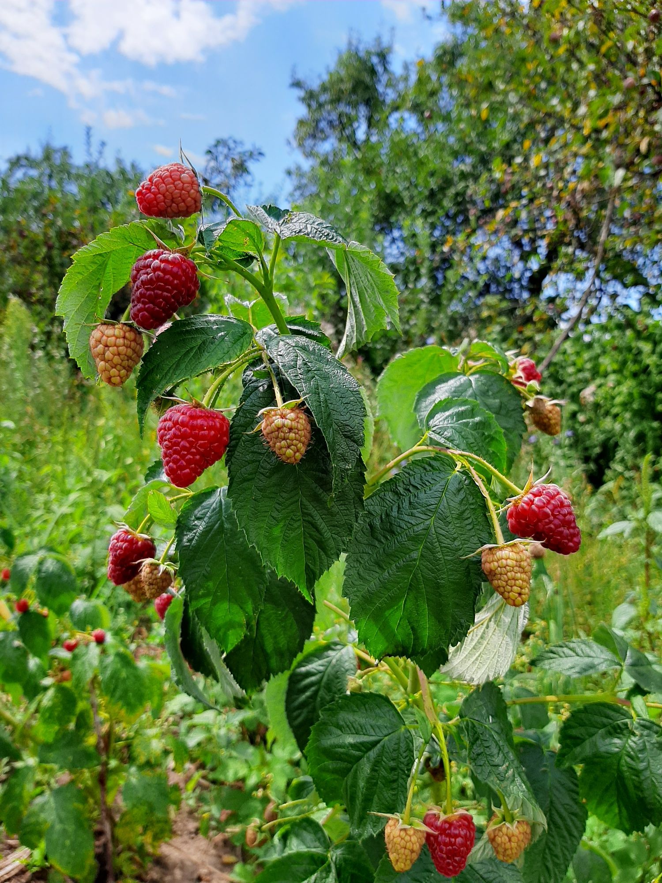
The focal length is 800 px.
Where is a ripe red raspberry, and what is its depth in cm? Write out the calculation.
Position in the image: (160, 287)
Opposite edges: (137, 326), (180, 254)
Apparent span = sqrt((180 - 137)**2 + (326 - 254)**2) = 84 px
Actual span ~ 2.4 cm
Depth = focal length * actual span / apparent span = 800 * 2.4 / 84 = 22.9 cm
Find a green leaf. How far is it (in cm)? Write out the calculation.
Position in the image: (287, 494)
Opposite edges: (245, 372), (323, 572)
Apparent span = sqrt((323 - 245)**2 + (572 - 372)**2) = 215 px
Actual span ~ 6.4 cm
Depth = focal length * actual span / apparent span = 800 * 6.4 / 215 = 23.8 cm
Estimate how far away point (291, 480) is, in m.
0.24
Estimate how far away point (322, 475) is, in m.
0.24
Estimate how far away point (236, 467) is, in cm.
23.8
